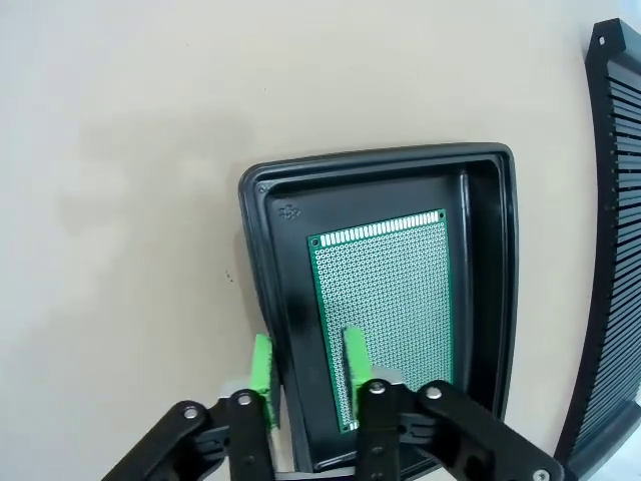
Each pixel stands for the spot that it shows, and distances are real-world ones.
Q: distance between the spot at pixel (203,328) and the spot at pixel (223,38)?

0.134 metres

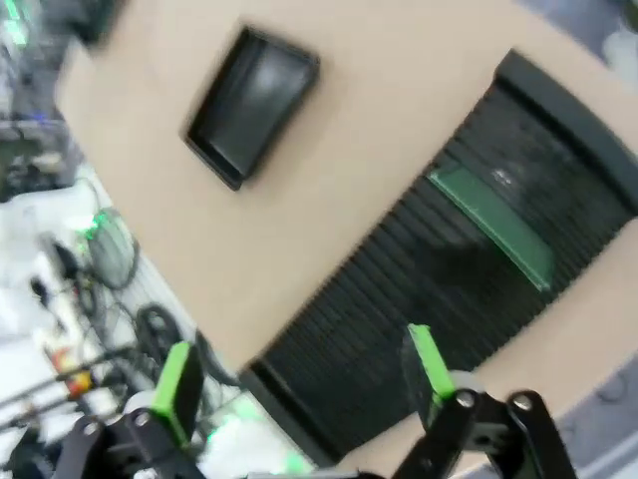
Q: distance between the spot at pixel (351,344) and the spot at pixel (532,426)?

0.316 metres

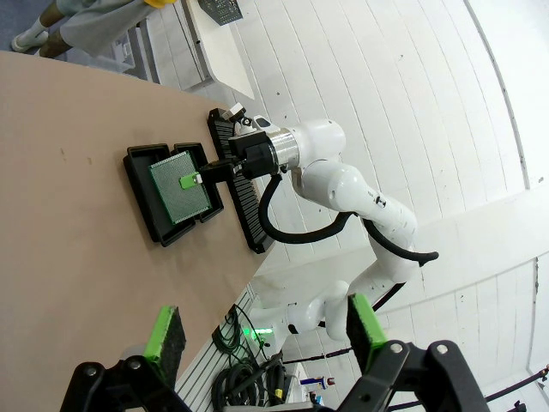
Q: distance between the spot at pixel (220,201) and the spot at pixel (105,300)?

0.449 metres

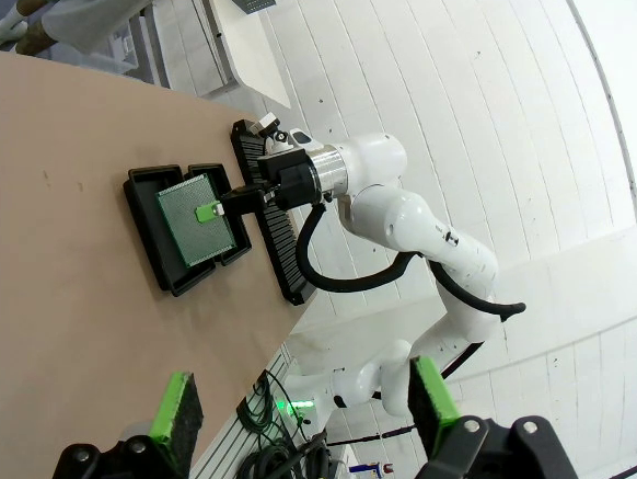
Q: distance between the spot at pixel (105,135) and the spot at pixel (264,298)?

0.497 metres

